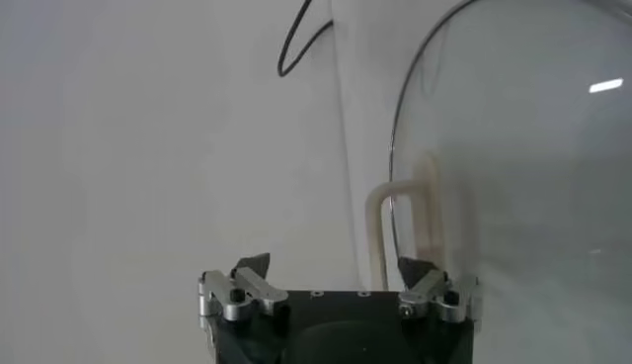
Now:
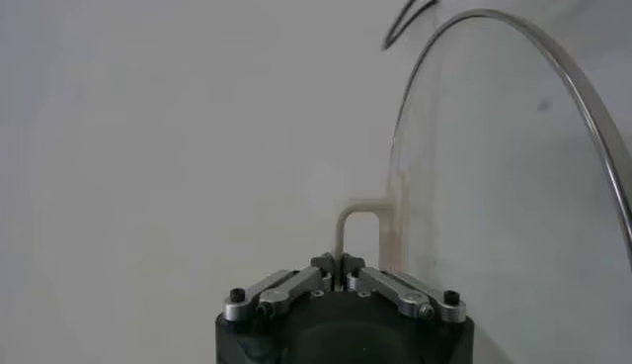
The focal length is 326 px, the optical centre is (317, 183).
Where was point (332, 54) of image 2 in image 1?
[224, 89]
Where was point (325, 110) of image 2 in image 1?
[225, 143]
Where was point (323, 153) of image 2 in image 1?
[229, 185]
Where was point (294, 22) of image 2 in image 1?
[182, 62]
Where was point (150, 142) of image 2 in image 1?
[46, 199]
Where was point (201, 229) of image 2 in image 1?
[115, 280]
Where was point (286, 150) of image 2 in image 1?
[192, 187]
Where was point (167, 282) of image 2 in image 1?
[83, 341]
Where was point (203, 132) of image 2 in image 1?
[103, 180]
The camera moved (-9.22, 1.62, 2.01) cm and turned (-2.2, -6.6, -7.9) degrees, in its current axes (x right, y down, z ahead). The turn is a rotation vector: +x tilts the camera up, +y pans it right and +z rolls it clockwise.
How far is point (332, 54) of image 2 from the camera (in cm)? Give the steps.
Same point in image 1: (224, 89)
Lens distortion: small
With the camera's turn undone = (224, 89) rotated by (2.2, 6.6, 7.9) degrees = (277, 68)
Disparity in x = 277 - 332 = -55 px
Pixels from centre = 277 - 317 = -40 px
Depth = (focal length * move right - pixels from centre * move ahead) / disparity = (326 * (-9.22) - (-40) * 2.01) / (-55) = (-3005.72 - (-80.4)) / (-55) = -2925.32 / (-55) = 53.2 cm
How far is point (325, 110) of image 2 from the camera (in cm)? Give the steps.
Same point in image 1: (225, 143)
Lens distortion: small
With the camera's turn undone = (225, 143) rotated by (2.2, 6.6, 7.9) degrees = (271, 122)
Disparity in x = 271 - 325 = -54 px
Pixels from centre = 271 - 317 = -46 px
Depth = (focal length * move right - pixels from centre * move ahead) / disparity = (326 * (-9.22) - (-46) * 2.01) / (-54) = (-3005.72 - (-92.46)) / (-54) = -2913.26 / (-54) = 53.9 cm
